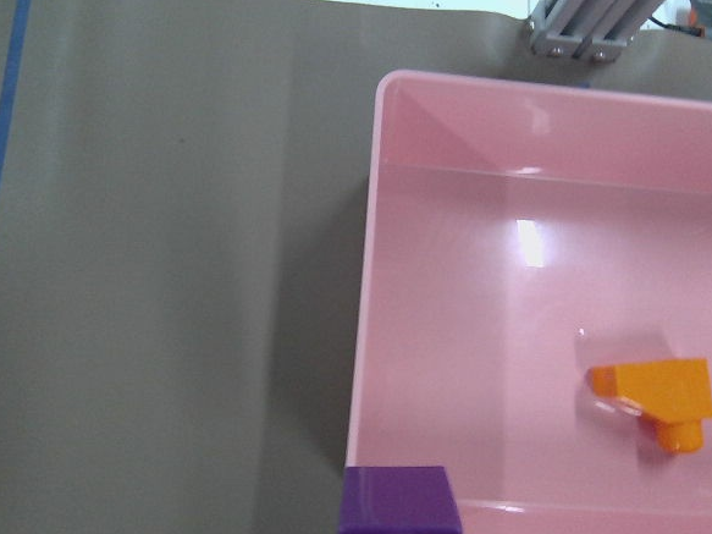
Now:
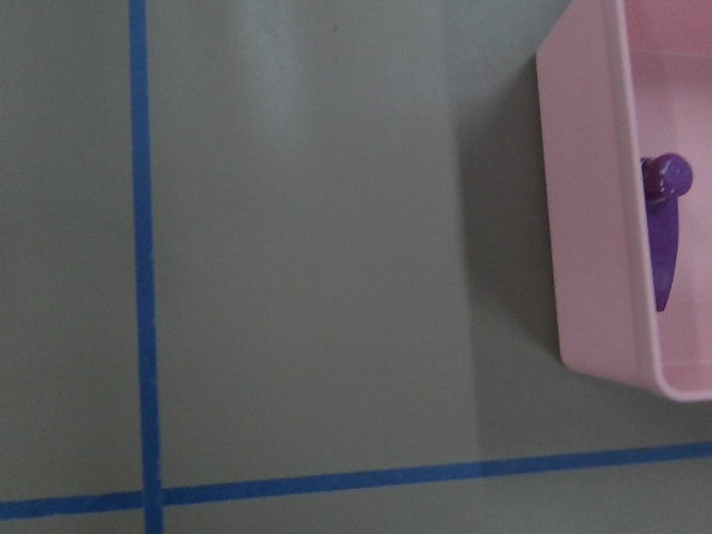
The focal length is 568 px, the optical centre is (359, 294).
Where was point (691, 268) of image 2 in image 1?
[506, 398]
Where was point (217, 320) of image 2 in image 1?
[18, 409]
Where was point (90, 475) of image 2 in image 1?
out of view
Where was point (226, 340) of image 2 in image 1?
[23, 428]
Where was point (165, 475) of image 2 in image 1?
out of view
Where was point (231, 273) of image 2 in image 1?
[38, 365]
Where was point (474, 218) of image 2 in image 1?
[282, 331]
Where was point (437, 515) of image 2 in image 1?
out of view
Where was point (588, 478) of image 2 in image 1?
out of view
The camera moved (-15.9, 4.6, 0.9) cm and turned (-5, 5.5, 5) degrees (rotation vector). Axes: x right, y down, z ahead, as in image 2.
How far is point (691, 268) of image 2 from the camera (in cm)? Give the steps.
In image 1: (506, 398)
Lens distortion: small
Corrected for the turn = (506, 398) rotated by (5, -5.5, -5) degrees = (454, 335)
Parallax in x = 454 − 691 = -237 px
Pixels from centre = 454 − 359 = 95 px
Depth = (focal length × move right − pixels from centre × move ahead) / parallax = (568 × (-15.9) − 95 × 0.9) / (-237) = (-9031.2 − 85.5) / (-237) = -9116.7 / (-237) = 38.5 cm
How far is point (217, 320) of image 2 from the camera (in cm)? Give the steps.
In image 1: (18, 409)
Lens distortion: small
Corrected for the turn = (18, 409) rotated by (5, -5.5, -5) degrees = (-44, 397)
Parallax in x = -44 − 217 = -261 px
Pixels from centre = -44 − 359 = -403 px
Depth = (focal length × move right − pixels from centre × move ahead) / parallax = (568 × (-15.9) − (-403) × 0.9) / (-261) = (-9031.2 − (-362.7)) / (-261) = -8668.5 / (-261) = 33.2 cm
